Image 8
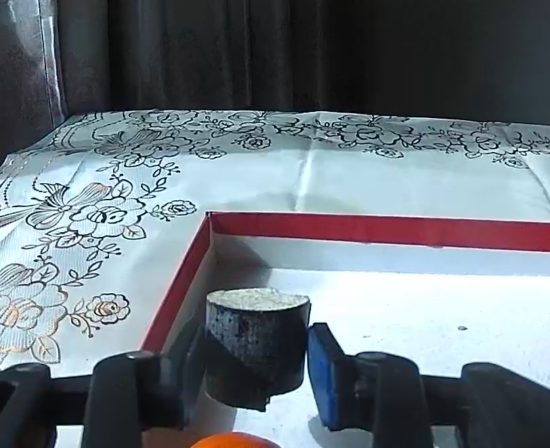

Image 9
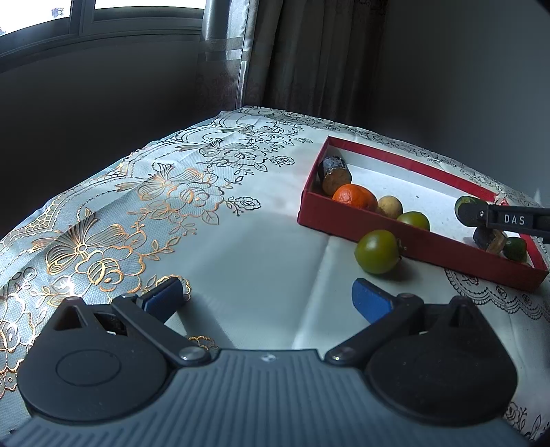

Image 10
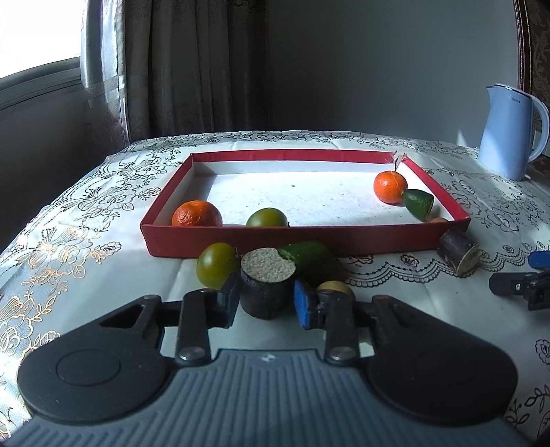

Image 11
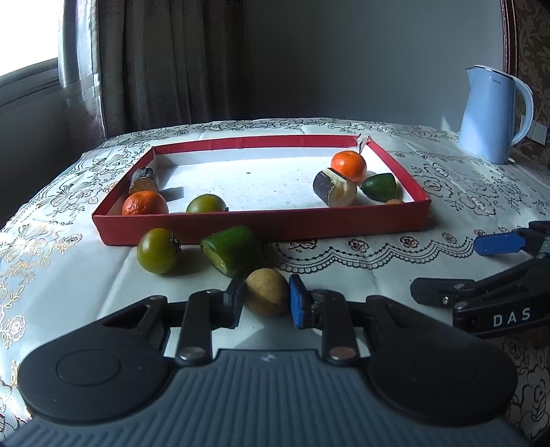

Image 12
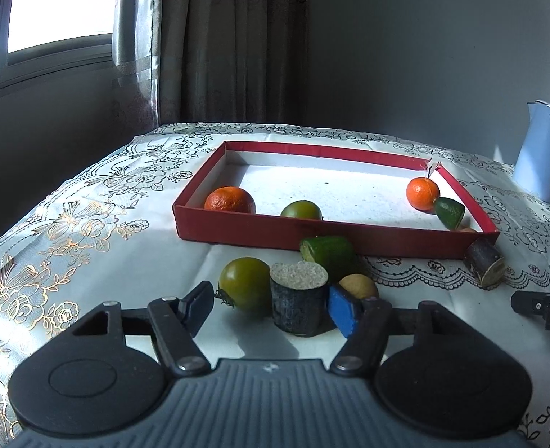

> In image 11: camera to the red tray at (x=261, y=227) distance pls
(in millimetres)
198
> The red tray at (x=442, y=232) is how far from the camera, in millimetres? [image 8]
270
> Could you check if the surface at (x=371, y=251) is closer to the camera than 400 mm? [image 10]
yes
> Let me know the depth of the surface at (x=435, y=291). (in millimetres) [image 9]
171
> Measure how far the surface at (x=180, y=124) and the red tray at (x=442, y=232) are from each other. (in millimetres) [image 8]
328
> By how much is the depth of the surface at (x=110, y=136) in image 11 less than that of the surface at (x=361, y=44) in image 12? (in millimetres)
402
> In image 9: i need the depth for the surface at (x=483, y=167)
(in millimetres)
872
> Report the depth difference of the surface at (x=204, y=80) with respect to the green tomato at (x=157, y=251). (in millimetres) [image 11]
679
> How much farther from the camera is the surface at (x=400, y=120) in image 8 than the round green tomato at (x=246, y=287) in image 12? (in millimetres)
365
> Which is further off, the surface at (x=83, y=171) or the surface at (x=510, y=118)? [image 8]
surface at (x=510, y=118)
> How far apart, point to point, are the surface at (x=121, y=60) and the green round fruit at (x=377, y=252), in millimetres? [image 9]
714
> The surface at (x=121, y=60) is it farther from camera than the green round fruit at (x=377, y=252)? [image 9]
yes
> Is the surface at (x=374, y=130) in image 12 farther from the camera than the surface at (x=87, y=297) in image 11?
yes
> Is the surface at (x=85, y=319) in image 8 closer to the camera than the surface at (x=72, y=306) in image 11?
no
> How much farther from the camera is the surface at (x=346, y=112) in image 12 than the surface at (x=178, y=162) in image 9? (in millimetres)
865
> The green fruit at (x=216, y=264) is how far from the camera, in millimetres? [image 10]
168
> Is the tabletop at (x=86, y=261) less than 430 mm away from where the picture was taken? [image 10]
yes
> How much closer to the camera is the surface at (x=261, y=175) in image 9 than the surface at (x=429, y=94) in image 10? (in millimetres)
621
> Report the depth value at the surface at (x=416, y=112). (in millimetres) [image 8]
1176
